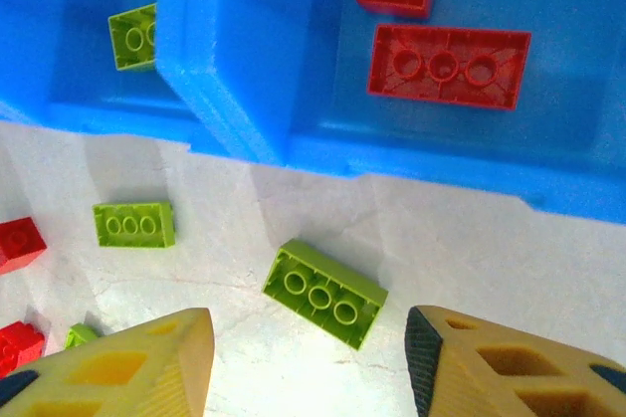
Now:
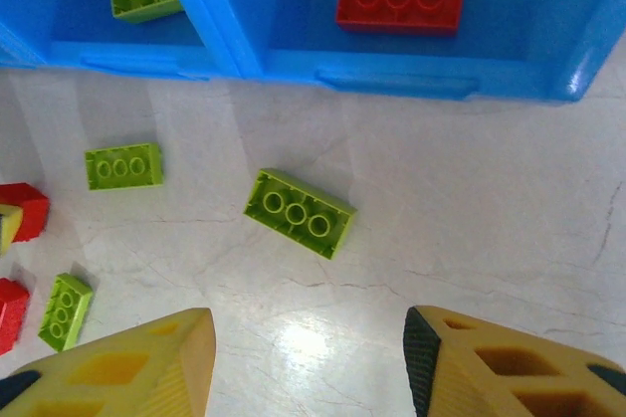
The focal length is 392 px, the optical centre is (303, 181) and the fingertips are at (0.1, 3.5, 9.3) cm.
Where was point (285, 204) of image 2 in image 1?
[308, 285]
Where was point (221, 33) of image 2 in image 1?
[234, 131]
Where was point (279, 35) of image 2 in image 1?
[301, 110]
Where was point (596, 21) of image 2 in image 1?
out of view
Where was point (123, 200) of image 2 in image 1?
[135, 255]
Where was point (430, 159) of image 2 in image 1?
[473, 243]
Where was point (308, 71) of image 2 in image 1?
[335, 162]
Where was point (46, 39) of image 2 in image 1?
[44, 100]
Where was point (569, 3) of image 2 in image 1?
out of view
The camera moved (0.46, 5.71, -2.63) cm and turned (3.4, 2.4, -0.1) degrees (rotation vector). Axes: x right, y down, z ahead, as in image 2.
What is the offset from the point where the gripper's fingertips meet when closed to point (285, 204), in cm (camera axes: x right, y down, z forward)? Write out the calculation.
In image 1: (308, 285)
Lens distortion: small
With the camera's turn undone = (308, 285) rotated by (-3.4, -2.4, 0.1) degrees = (291, 310)
Parallax in y = 310 - 204 = 106 px
Pixels from centre = 310 - 181 = 129 px
Depth = (focal length * move down - pixels from centre * move ahead) / parallax = (392 * 5.71 - 129 * (-2.63)) / 106 = (2238.32 - (-339.27)) / 106 = 2577.59 / 106 = 24.3 cm
Right of the camera = (x - centre x) * depth / focal length = (285 - 303) * 24.3 / 392 = -1.1 cm
Down from the camera = (y - centre y) * depth / focal length = (204 - 181) * 24.3 / 392 = 1.4 cm
Offset = (right, down, depth) - fingertips = (-1.1, 1.4, 24.3) - (0.1, 3.5, 9.3) = (-1.2, -2.1, 15.0) cm
Between the fingers? no
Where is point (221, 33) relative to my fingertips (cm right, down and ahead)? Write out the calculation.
In image 1: (234, 131)
Lens distortion: small
With the camera's turn undone = (234, 131) rotated by (-3.4, -2.4, 0.1) degrees = (217, 154)
Parallax in y = 154 - 33 = 121 px
Pixels from centre = 154 - 181 = -27 px
Depth = (focal length * move down - pixels from centre * move ahead) / parallax = (392 * 5.71 - (-27) * (-2.63)) / 121 = (2238.32 - 71.01) / 121 = 2167.31 / 121 = 17.9 cm
Right of the camera = (x - centre x) * depth / focal length = (221 - 303) * 17.9 / 392 = -3.7 cm
Down from the camera = (y - centre y) * depth / focal length = (33 - 181) * 17.9 / 392 = -6.8 cm
Offset = (right, down, depth) - fingertips = (-3.7, -6.8, 17.9) - (0.1, 3.5, 9.3) = (-3.8, -10.3, 8.6) cm
Between the fingers? no
